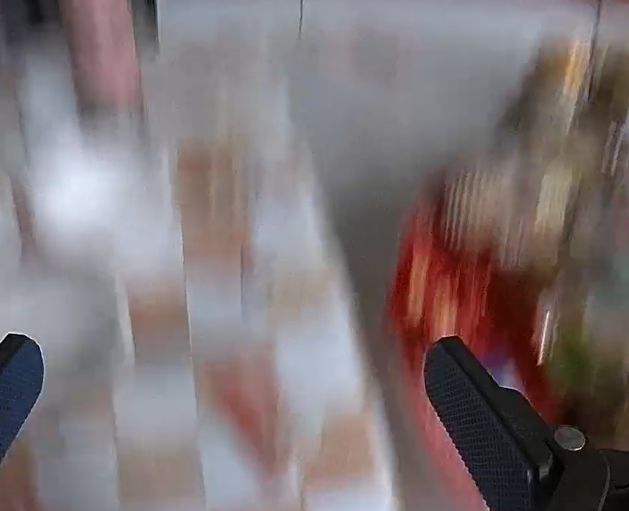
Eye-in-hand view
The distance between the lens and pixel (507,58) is 70.9in.
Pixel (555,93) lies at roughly 23.6in from the camera.
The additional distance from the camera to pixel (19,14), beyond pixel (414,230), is 22.6in.
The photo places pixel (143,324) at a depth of 13.5in.
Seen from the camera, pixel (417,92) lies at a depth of 59.6in.
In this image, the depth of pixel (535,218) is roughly 22.2in.
